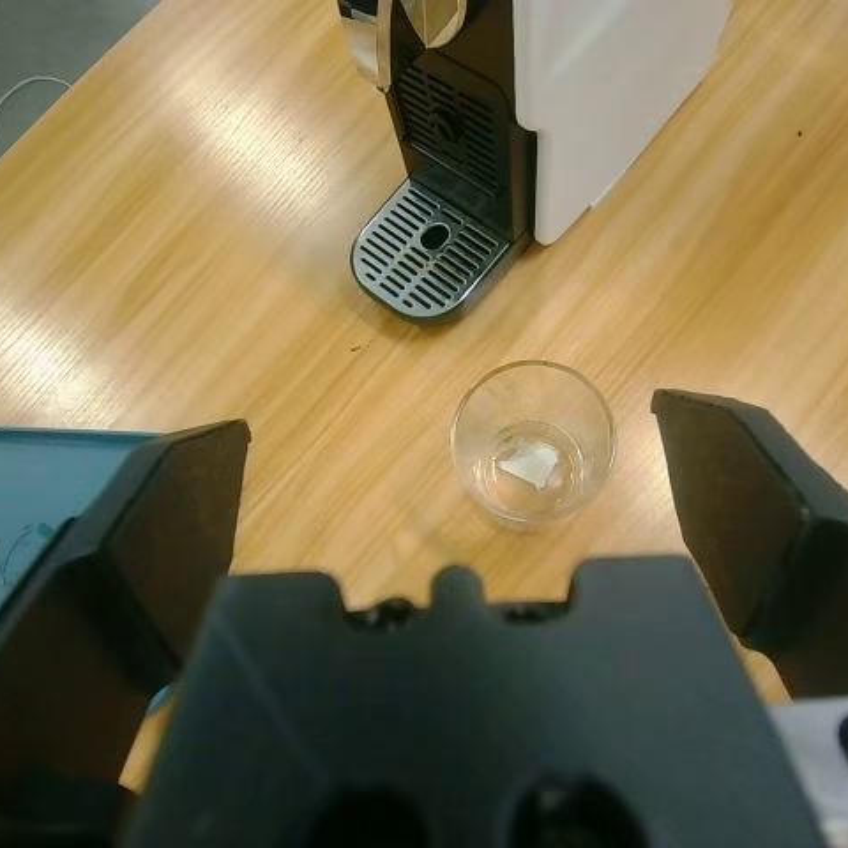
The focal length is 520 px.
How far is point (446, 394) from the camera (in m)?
0.325
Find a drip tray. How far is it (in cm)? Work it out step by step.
Position in the image: (424, 255)
Edge pixels: (393, 308), (458, 211)
Size in the image = √((458 − 393)² + (308 − 211)²) = 117 px
True size ≈ 7.3 cm
Distance from the camera = focal length × true size ÷ size in the image = 520 × 7.3 ÷ 117 = 32.4 cm
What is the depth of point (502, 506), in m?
0.305
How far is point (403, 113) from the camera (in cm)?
28.1
